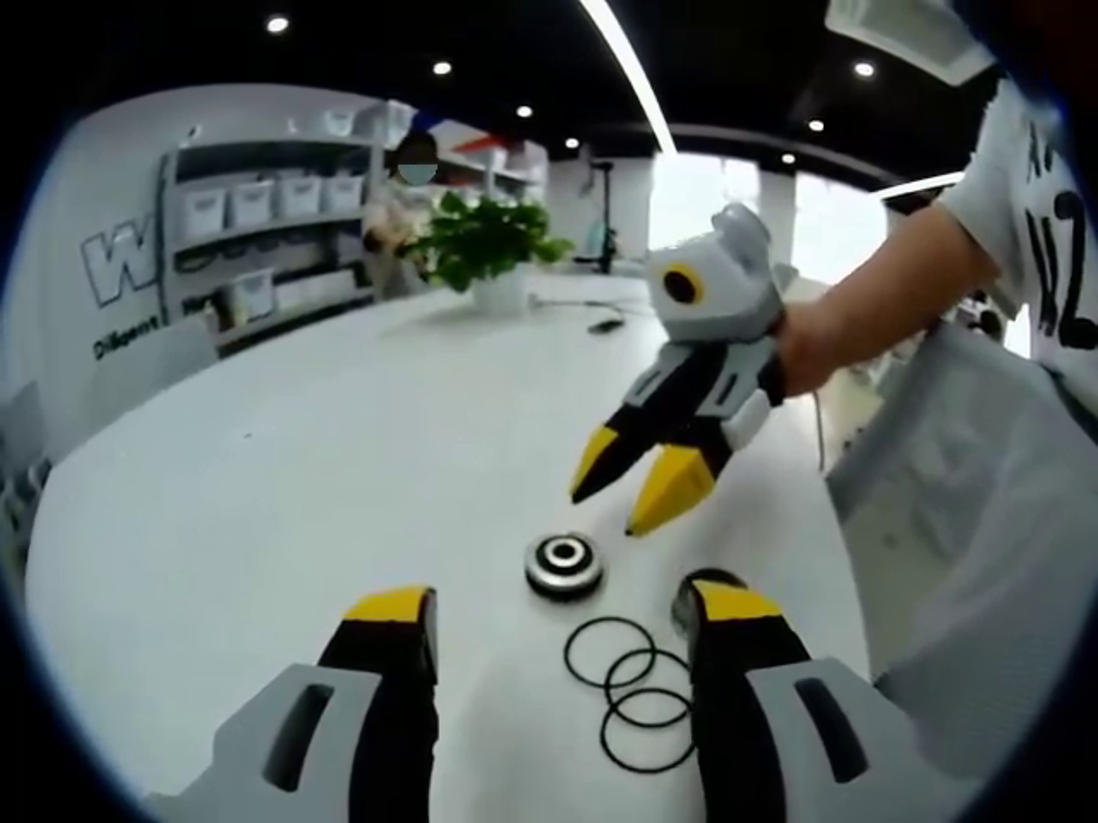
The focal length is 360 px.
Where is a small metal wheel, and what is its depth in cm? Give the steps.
Pixel: (561, 561)
Opposite edges: (525, 567), (603, 567)
Apparent size = 603 − 525 = 78 px
Real size ≈ 4.0 cm
Depth = focal length × real size ÷ apparent size = 360 × 4.0 ÷ 78 = 18.5 cm
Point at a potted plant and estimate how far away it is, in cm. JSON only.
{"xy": [482, 247], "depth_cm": 73.3}
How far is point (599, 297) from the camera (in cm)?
108.9
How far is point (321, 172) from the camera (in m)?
1.705
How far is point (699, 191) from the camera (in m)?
3.784
